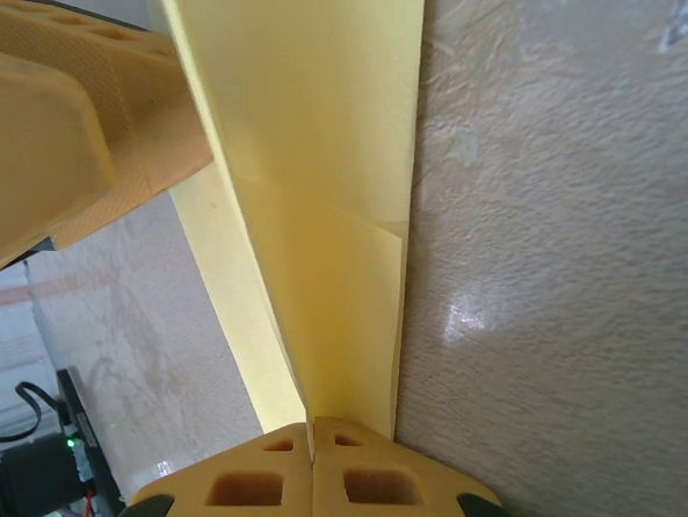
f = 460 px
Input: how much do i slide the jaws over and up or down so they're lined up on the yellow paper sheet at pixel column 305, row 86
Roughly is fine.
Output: Shift 0in left and 3in up.
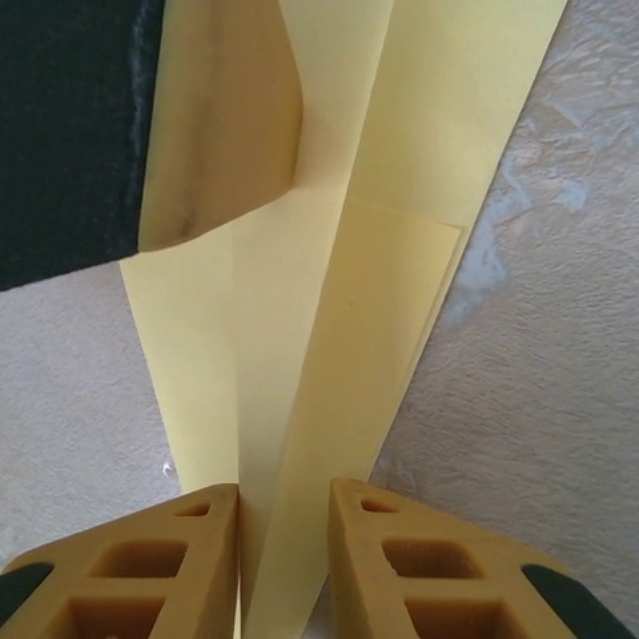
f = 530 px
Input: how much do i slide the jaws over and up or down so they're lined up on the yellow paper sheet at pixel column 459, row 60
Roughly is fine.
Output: Shift 1in right and 3in up.
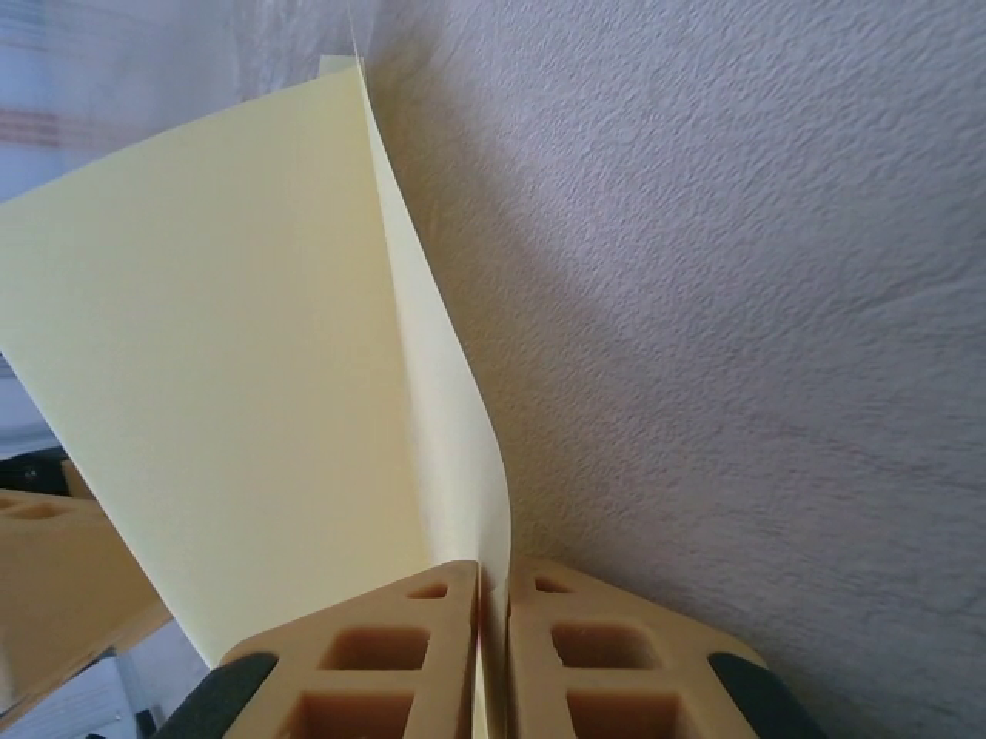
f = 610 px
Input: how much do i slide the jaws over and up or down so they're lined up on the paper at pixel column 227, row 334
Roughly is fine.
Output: Shift 2in left and 1in up.
